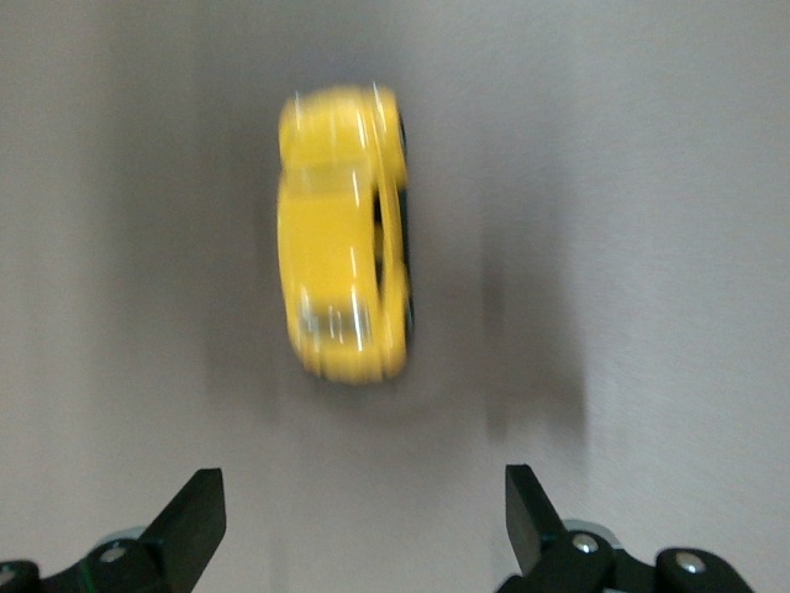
What's the planar correction from the current tool axis to the yellow beetle car?
A) left: 0.01 meters, down: 0.09 meters
B) left: 0.01 meters, up: 0.09 meters
B)
Can you tell how far the yellow beetle car is from the camera?
A) 0.09 meters
B) 0.16 meters
C) 0.05 meters
D) 0.03 meters
B)
